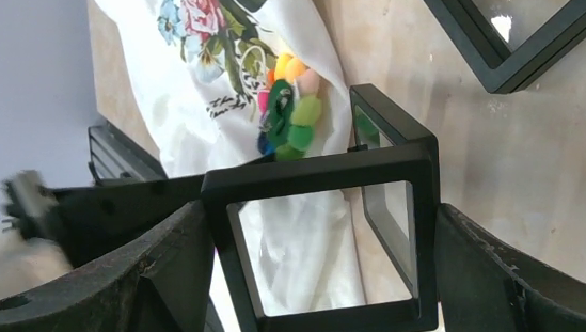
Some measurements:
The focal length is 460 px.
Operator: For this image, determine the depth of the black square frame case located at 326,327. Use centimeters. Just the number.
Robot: 15.8
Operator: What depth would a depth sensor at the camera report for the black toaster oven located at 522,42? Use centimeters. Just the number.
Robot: not visible
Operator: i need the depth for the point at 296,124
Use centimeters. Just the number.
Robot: 25.7
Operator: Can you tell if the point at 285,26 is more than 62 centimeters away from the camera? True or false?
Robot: false
